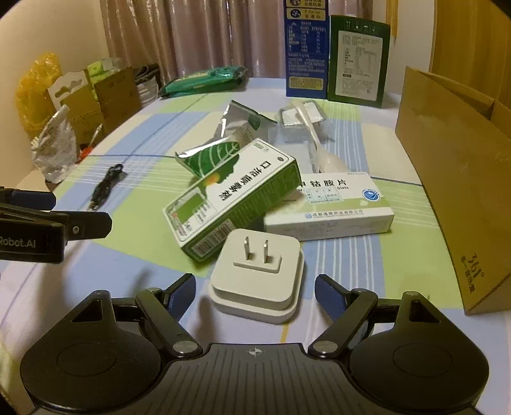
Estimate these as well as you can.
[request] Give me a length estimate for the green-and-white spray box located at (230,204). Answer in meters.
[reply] 0.112 m.
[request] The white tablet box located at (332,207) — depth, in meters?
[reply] 0.202 m.
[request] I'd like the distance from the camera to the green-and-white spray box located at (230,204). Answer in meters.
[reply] 0.179 m.
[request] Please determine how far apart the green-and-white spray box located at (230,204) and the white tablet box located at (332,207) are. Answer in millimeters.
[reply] 89 mm.
